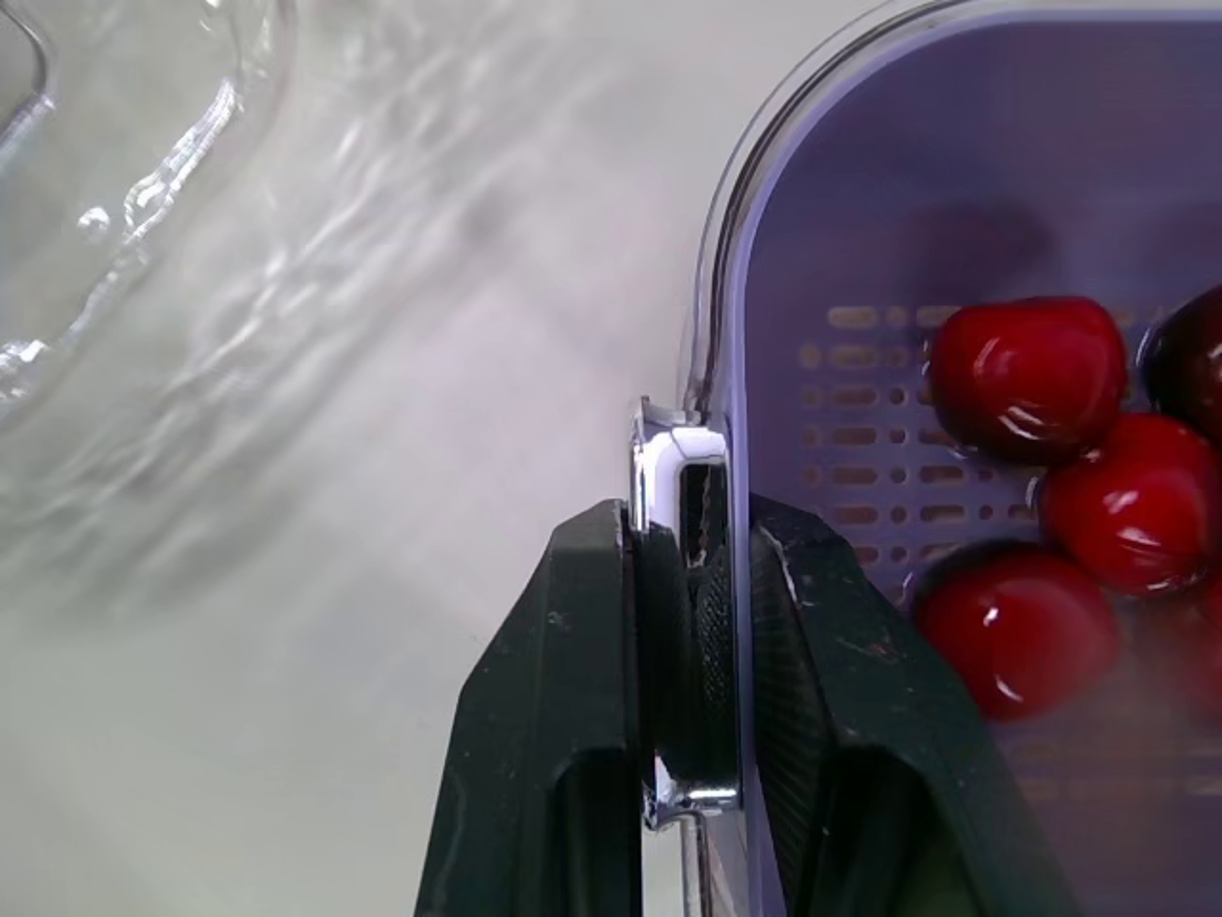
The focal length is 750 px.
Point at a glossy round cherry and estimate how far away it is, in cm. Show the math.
Position in the image: (1028, 373)
Edges: (1028, 300), (1028, 463)
Size in pixels = 463 - 300 = 163 px
True size ≈ 2.9 cm
Distance from the camera = focal length * true size / size in pixels = 750 * 2.9 / 163 = 13.3 cm
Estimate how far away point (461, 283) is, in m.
0.166
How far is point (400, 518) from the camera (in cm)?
16.7
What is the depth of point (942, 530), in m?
0.147
